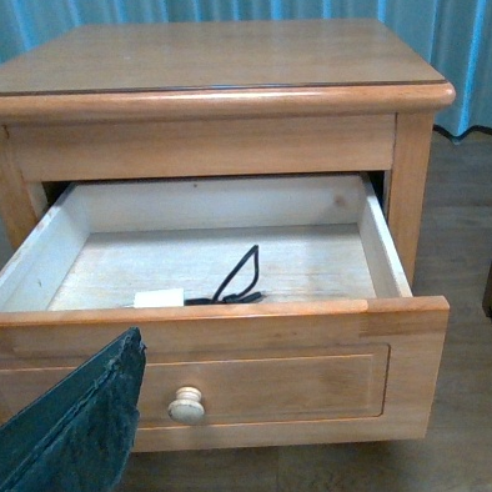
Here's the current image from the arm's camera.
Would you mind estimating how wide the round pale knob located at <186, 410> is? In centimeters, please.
2.2 centimeters
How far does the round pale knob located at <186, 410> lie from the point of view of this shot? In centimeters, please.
34.0 centimeters
